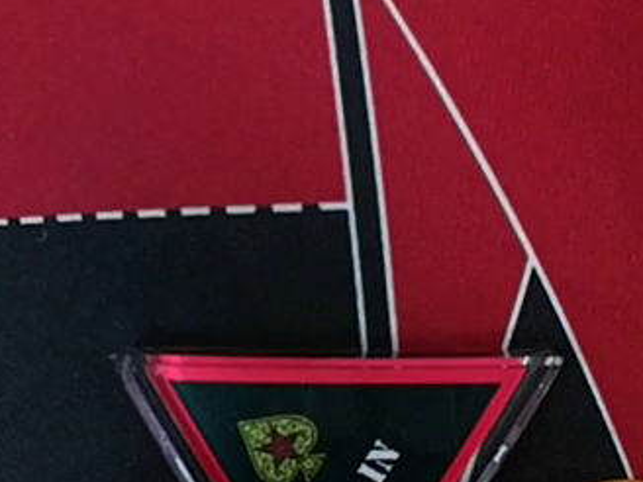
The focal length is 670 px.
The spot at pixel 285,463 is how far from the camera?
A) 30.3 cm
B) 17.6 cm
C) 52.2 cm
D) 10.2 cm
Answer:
D
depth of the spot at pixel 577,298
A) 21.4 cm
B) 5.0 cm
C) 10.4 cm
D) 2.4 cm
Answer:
C
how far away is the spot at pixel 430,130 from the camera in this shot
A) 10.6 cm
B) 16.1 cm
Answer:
A
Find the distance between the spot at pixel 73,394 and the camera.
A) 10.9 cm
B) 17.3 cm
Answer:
A
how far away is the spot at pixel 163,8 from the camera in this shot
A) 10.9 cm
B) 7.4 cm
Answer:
A
